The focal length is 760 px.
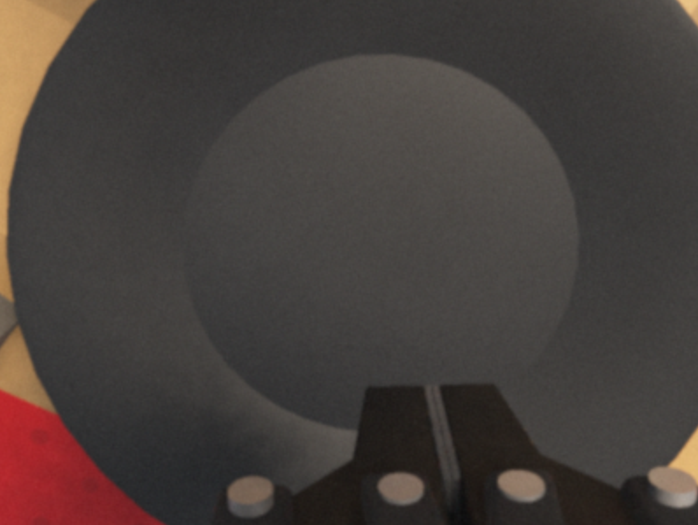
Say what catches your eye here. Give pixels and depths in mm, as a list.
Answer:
- plate (379,190): 181 mm

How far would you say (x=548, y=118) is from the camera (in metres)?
0.17

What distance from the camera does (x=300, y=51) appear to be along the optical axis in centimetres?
16.8

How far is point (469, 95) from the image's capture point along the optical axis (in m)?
0.17

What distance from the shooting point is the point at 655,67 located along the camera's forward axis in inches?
6.34

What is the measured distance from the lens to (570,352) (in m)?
0.19

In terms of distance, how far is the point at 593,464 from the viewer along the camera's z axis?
0.19m

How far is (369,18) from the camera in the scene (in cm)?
16.4

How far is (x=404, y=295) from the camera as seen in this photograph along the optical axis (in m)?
0.19
